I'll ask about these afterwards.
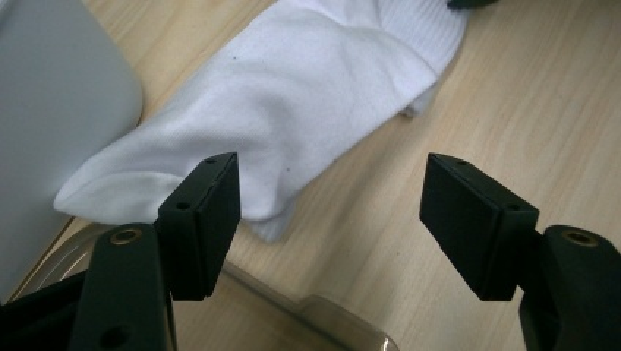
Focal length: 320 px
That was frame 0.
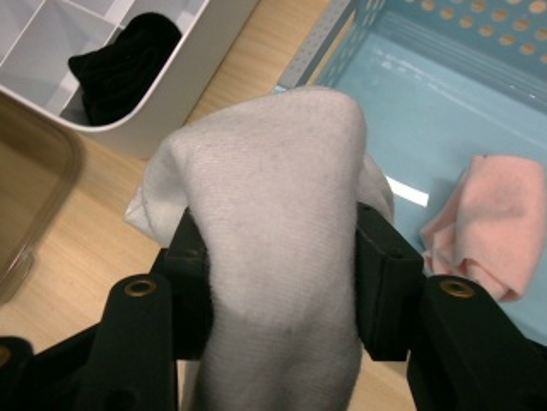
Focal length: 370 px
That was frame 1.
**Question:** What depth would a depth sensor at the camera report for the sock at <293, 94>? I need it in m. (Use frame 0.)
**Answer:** approx. 0.131 m

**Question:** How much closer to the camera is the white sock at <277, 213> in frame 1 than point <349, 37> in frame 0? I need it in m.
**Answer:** 0.064 m

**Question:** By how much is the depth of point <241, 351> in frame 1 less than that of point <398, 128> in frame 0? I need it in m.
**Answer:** 0.079 m

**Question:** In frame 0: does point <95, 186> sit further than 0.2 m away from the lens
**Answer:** no

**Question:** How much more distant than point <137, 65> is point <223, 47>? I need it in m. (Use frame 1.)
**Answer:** approx. 0.066 m

